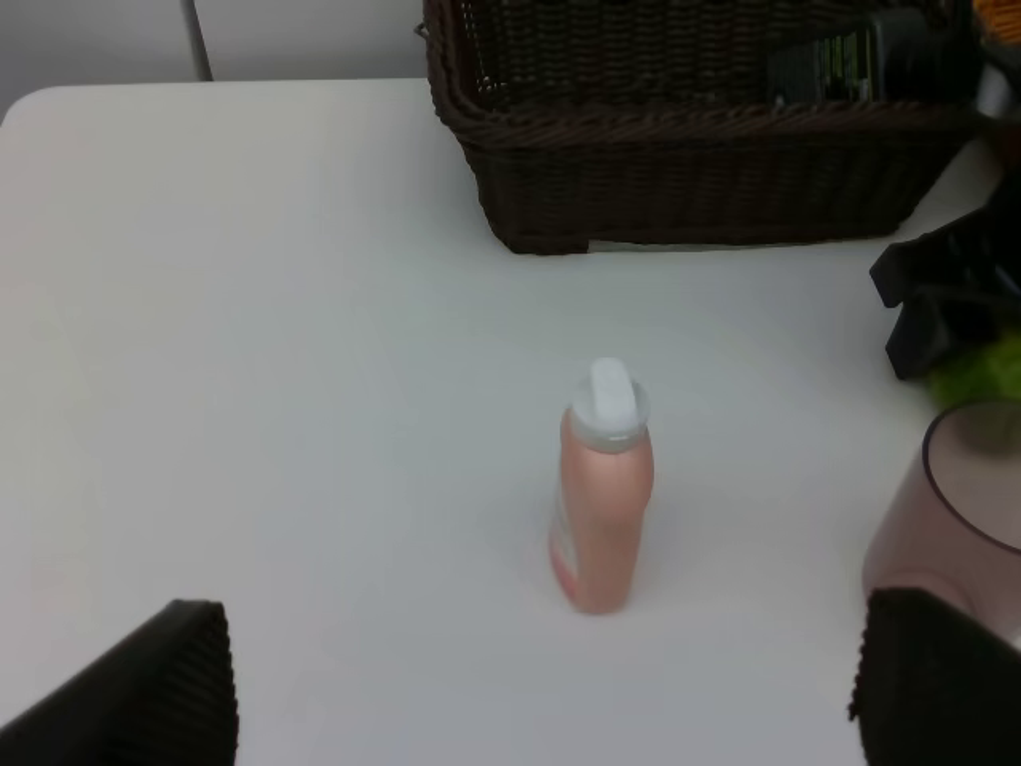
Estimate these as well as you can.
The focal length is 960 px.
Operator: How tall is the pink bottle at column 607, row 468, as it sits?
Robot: 112 mm
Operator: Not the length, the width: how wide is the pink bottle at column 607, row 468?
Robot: 33 mm
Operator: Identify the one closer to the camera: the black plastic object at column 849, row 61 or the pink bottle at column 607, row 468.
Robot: the pink bottle
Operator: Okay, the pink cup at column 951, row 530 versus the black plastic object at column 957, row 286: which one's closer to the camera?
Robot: the pink cup
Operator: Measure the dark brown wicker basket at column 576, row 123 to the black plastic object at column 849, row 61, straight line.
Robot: 158 mm
